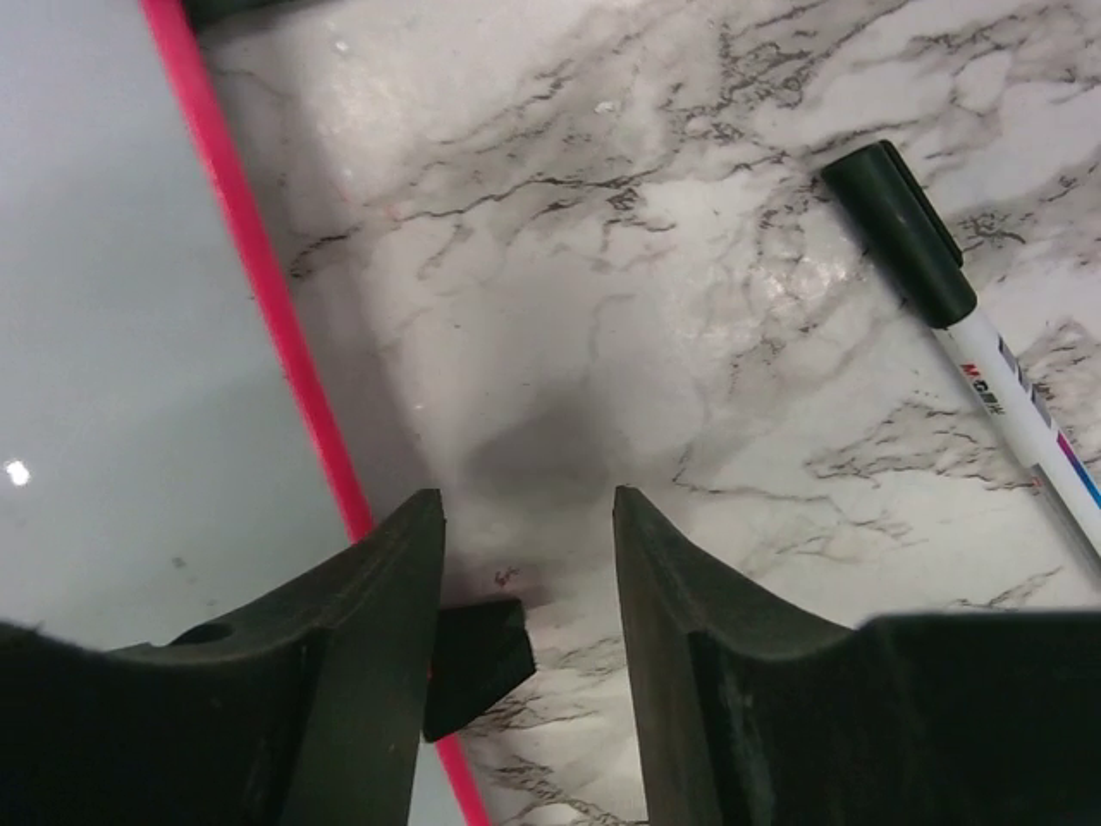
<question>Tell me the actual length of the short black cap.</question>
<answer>4.0 centimeters</answer>
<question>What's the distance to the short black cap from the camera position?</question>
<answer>13.0 centimeters</answer>
